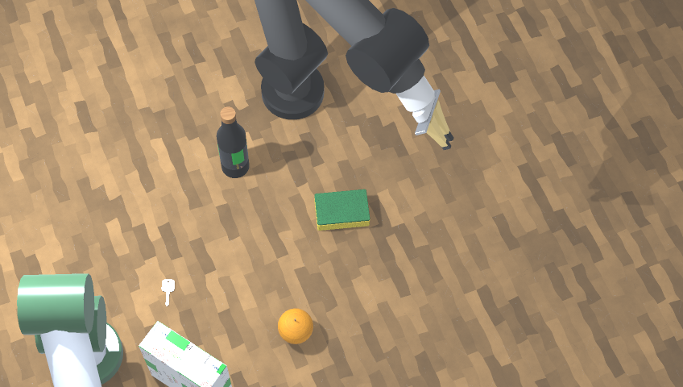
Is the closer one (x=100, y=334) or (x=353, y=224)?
(x=100, y=334)

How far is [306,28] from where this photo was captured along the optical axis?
2.478 m

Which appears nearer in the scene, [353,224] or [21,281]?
[21,281]

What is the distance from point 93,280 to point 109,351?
6.83 inches

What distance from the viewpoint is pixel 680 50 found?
2706 millimetres

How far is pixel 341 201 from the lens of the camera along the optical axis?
2493 mm

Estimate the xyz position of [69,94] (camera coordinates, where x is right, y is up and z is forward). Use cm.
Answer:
(-60.0, 21.8, 263.1)

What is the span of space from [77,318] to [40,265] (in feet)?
1.495

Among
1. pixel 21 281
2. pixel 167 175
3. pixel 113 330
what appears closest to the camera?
pixel 21 281

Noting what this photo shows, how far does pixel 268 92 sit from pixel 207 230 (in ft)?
1.108

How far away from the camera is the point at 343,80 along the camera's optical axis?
2.658 metres

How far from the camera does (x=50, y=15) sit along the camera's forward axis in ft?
8.917

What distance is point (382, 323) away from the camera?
241.6cm

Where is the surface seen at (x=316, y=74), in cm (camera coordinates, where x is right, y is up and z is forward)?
(-5.4, 26.1, 262.2)

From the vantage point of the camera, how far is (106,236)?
97.94 inches

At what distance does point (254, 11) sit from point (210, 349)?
0.808 metres

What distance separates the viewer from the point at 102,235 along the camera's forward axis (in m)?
2.489

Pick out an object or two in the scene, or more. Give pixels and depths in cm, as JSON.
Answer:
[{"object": "key", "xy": [167, 289], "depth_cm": 243.7}, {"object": "bottle", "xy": [232, 145], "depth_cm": 242.0}]
